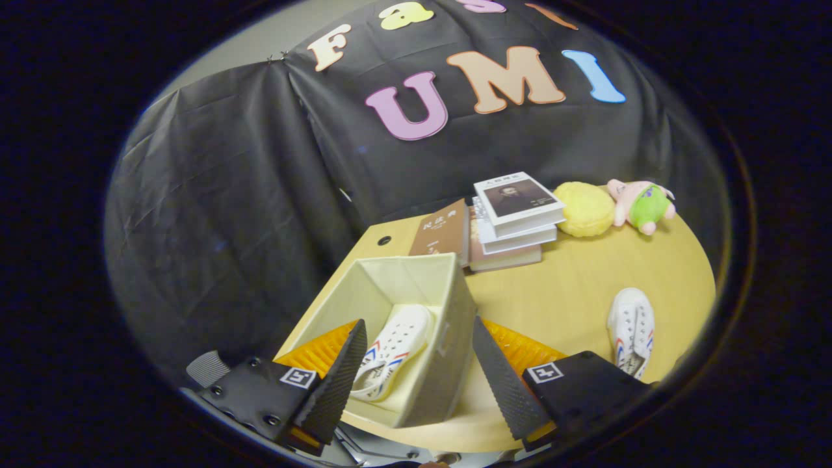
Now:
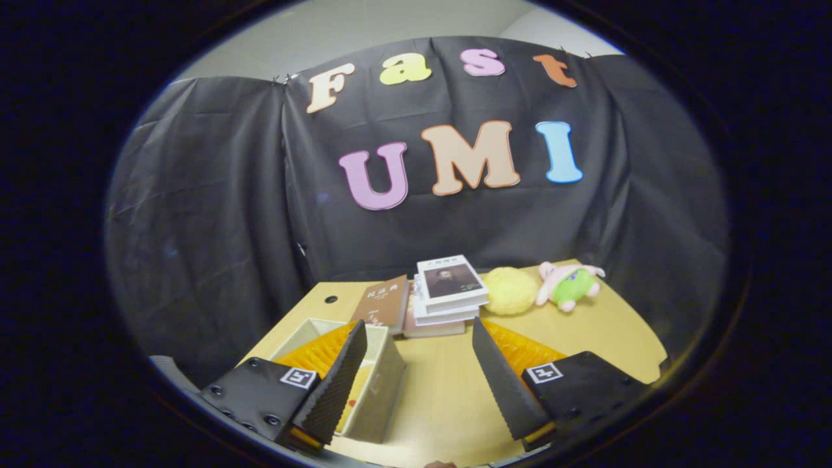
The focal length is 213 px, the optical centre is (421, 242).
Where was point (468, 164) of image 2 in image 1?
[506, 82]
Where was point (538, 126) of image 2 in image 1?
[564, 52]
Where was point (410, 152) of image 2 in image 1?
[440, 78]
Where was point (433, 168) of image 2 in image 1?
[469, 89]
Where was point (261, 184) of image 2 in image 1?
[288, 143]
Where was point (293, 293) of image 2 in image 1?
[344, 242]
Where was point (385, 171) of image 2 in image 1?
[418, 100]
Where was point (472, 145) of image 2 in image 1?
[504, 66]
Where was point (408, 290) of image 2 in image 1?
[469, 215]
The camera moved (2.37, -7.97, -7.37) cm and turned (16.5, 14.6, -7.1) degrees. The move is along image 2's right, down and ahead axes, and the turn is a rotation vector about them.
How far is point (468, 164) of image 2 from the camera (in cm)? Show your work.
Same point in image 1: (506, 82)
Lens distortion: too large to triangulate
Estimated depth: about 79.8 cm
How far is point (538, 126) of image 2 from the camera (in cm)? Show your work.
Same point in image 1: (564, 52)
Lens distortion: too large to triangulate
Estimated depth: about 67.5 cm
